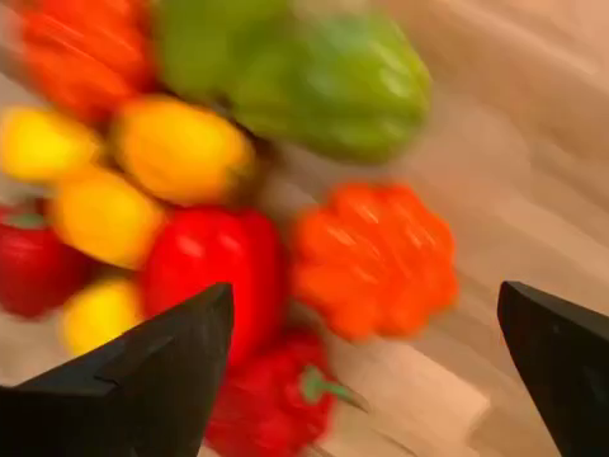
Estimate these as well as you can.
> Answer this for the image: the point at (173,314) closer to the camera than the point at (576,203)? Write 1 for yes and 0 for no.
1
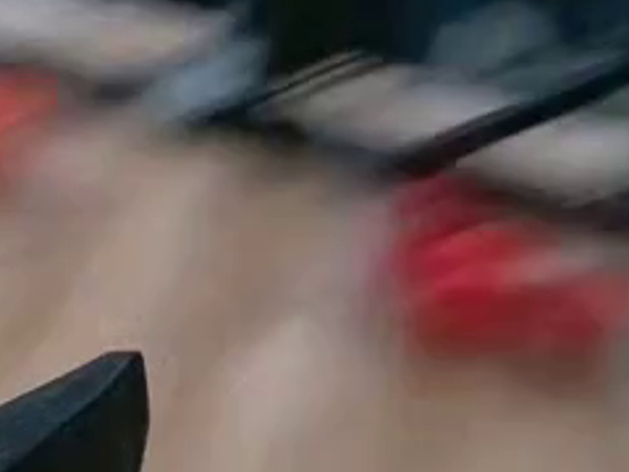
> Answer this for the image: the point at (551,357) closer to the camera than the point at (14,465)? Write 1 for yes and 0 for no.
0
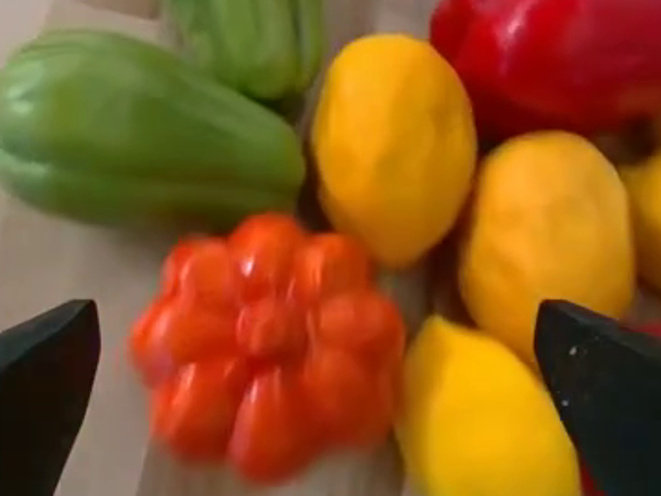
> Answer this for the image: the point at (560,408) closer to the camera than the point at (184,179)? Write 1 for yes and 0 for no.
1
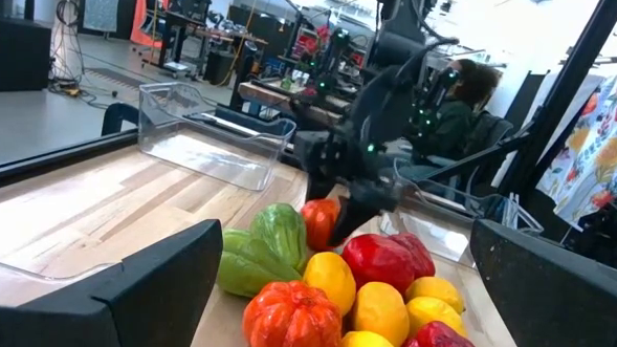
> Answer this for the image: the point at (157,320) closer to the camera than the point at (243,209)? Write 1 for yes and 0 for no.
1
